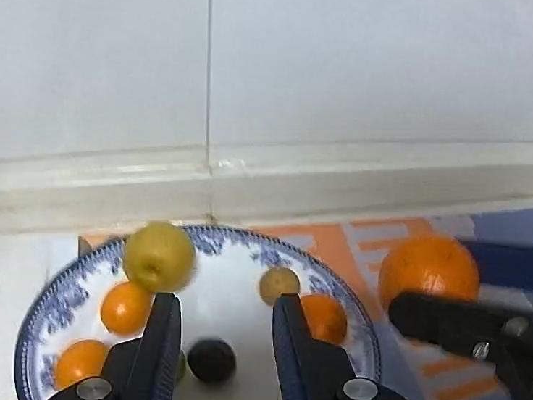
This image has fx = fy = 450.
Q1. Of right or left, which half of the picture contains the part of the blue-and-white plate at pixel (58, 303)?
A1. Left.

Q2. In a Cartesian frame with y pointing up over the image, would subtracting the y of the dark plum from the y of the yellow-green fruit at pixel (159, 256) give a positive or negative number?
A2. Positive.

